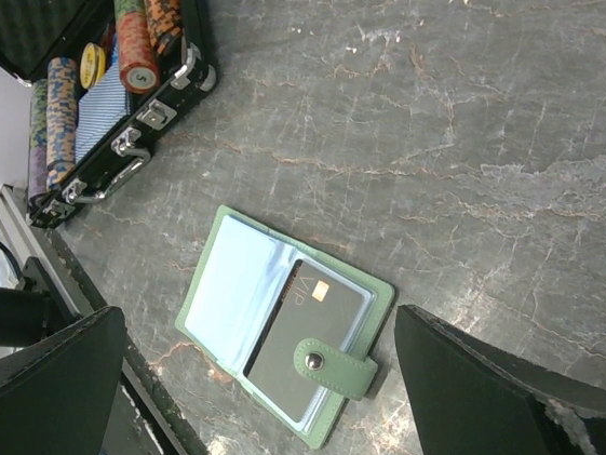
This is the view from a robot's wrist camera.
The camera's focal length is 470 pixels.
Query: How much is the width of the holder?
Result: Somewhere near 4.0 in.
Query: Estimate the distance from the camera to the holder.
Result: I'd say 12.1 in.
